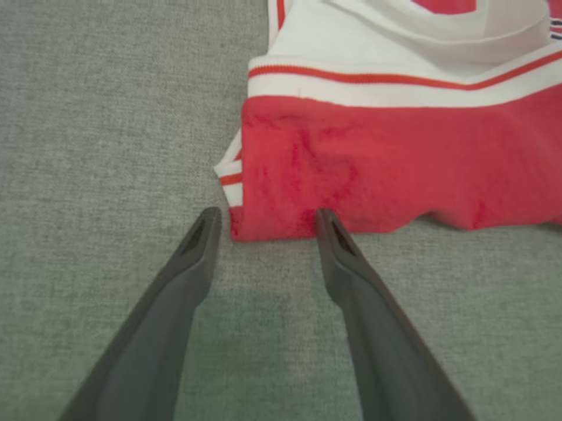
I'd like the distance from the camera to the point at (6, 182). Give it in inches. Digits only.

3.5

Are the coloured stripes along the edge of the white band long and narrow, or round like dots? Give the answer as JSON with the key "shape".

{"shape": "long and narrow"}

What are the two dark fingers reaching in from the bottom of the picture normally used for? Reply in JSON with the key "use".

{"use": "gripping and holding objects"}

Which one is deeper in the image, the red jersey at (411, 164) or the point at (364, 273)?

red jersey at (411, 164)

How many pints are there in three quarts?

Six pints

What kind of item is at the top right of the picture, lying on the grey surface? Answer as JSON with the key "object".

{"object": "a piece of red and white fabric, likely a garment"}

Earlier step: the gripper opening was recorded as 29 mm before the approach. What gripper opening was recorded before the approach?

The recorded gripper opening was 29 mm.

Say the depth of the point at (483, 238). Give it in inches. Digits only.

4.9

